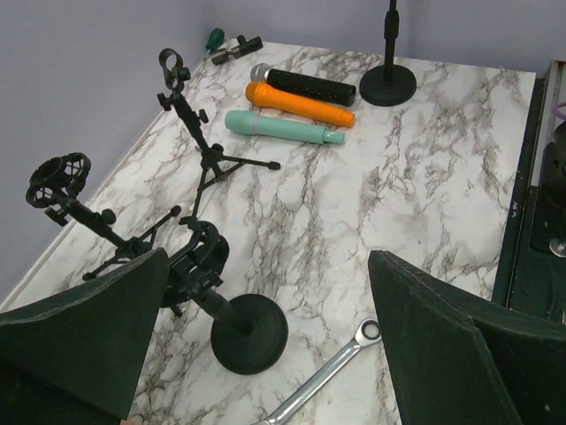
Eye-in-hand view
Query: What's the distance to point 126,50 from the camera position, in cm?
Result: Estimated at 67.8 cm.
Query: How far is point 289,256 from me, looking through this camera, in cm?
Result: About 54.3 cm.
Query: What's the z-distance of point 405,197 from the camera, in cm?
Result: Estimated at 55.8 cm.
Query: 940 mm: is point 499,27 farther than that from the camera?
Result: nope
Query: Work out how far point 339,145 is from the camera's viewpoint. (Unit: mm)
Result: It's roughly 639 mm from the lens.
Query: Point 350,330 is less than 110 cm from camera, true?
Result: yep
